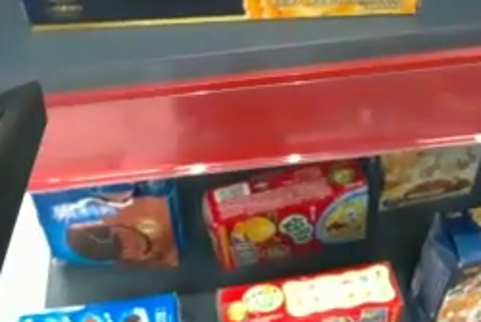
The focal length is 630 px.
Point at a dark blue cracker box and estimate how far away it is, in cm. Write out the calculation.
Location: (108, 224)
Edge pixels: (41, 223), (177, 223)
Size in pixels = 177 - 41 = 136 px
Real size ≈ 12.5 cm
Distance = focal length * real size / size in pixels = 630 * 12.5 / 136 = 57.9 cm
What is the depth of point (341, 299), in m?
0.505
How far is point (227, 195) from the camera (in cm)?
56.3
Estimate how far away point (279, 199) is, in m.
0.559
